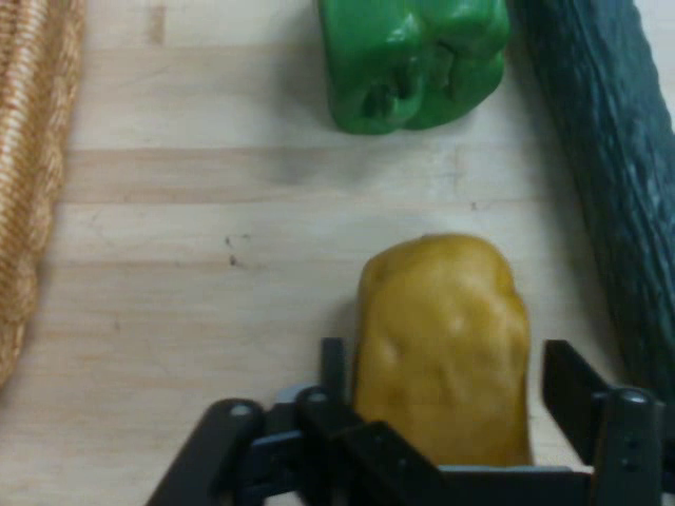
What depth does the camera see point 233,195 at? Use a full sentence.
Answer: Measured from the camera, point 233,195 is 25.0 cm away.
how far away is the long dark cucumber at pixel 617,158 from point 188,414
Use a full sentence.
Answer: A straight line from point 188,414 to the long dark cucumber at pixel 617,158 would be 16.8 cm long.
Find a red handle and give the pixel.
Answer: I'd need a view that shows the red handle, and this one doesn't.
